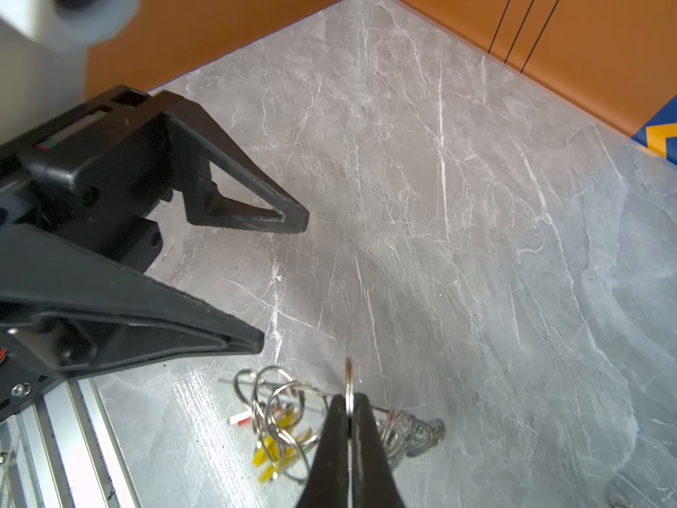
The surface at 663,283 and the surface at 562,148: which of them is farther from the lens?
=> The surface at 562,148 is farther.
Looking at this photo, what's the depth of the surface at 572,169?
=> That's 38.0 cm.
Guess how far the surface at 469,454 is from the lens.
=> Maybe 25.5 cm.
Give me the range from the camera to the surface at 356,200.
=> Estimated at 37.2 cm.
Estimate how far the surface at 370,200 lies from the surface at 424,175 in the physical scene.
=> roughly 8.5 cm
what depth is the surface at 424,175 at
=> It's about 38.4 cm away.
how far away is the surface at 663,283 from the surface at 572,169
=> Around 16.4 cm, point to point.
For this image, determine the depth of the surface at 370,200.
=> I'd estimate 37.1 cm.
